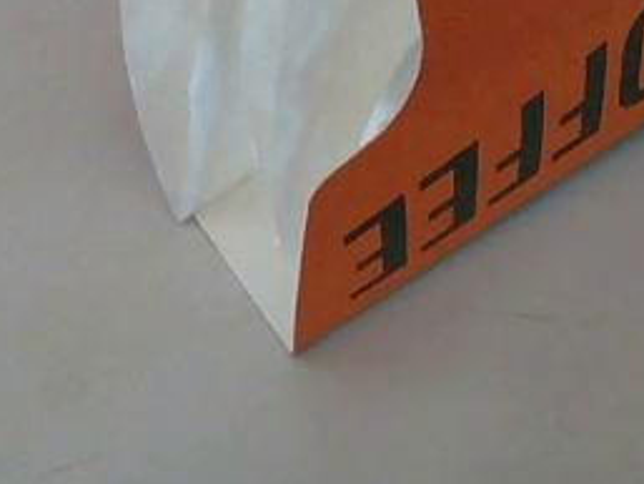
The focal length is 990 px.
So how far away from us is pixel <316, 292> in this picture? It's roughly 16.9 centimetres from the lens.
Does pixel <81, 134> appear closer to the camera than pixel <301, 71> in this picture? Reply YES or NO. NO.
From the camera, how far is pixel <319, 354>? It's roughly 18.2 centimetres from the lens.
Please report how much more distance separates the camera from pixel <11, 66> than from pixel <26, 354>. 4.3 centimetres.
Could you estimate how far pixel <347, 84> is from the camera? Its depth is about 14.8 centimetres.
Pixel <81, 134> to pixel <11, 66>, how far? ~3.0 centimetres
